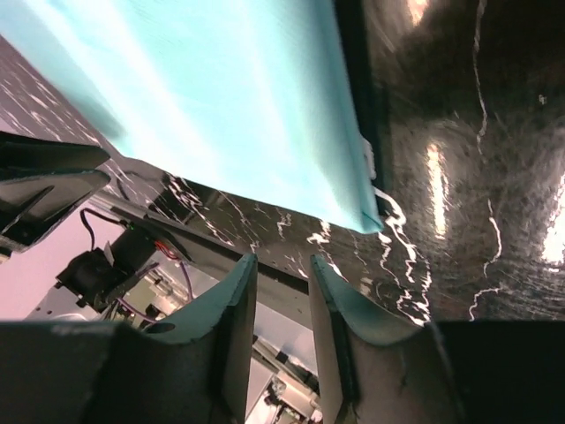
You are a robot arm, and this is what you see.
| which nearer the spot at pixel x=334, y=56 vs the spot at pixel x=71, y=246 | spot at pixel x=334, y=56 |
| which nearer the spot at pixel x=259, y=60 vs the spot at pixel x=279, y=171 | spot at pixel x=259, y=60 |
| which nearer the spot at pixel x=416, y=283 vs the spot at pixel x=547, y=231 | spot at pixel x=547, y=231 |
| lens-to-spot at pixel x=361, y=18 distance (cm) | 10.2 |
